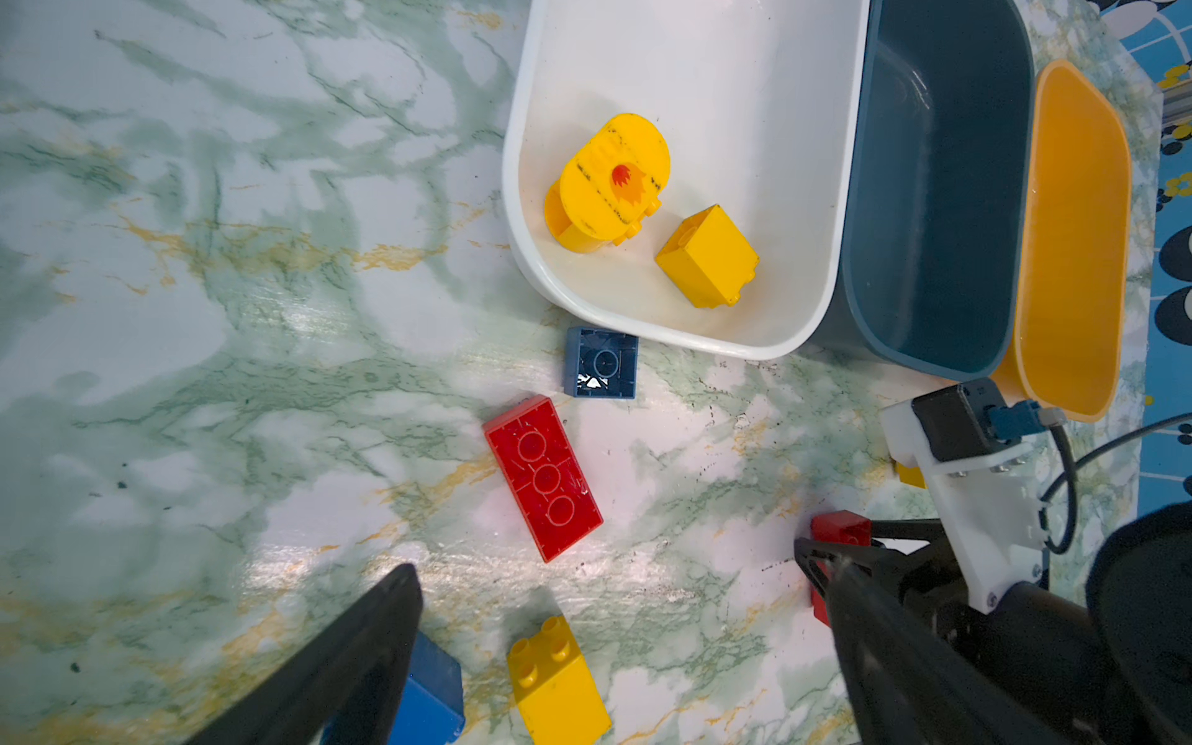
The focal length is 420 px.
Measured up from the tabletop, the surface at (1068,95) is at 5.7 centimeters.
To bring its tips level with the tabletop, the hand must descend 12.6 centimeters.
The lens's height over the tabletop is 21.2 centimeters.
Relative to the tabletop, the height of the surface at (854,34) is 6.4 centimeters.
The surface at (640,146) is 3.5 centimeters above the tabletop.
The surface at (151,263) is 0.0 centimeters above the tabletop.
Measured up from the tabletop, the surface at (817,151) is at 4.9 centimeters.
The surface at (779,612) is 0.0 centimeters above the tabletop.
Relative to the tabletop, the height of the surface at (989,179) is 4.9 centimeters.
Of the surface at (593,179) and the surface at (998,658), the surface at (998,658) is higher.
